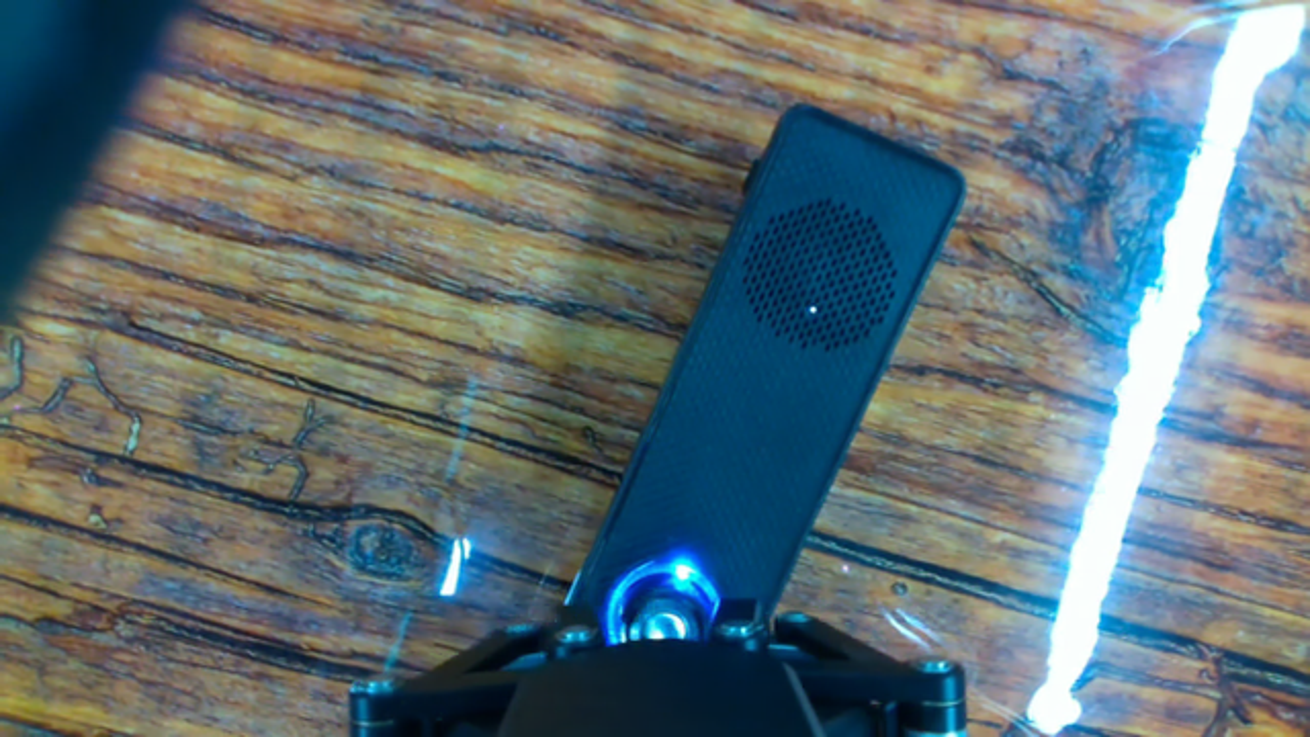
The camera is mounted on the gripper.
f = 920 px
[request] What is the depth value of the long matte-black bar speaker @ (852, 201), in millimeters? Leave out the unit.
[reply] 269
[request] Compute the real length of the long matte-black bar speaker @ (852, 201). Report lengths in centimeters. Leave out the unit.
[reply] 13.7
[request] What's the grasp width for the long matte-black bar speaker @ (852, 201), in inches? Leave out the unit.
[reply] 2.3
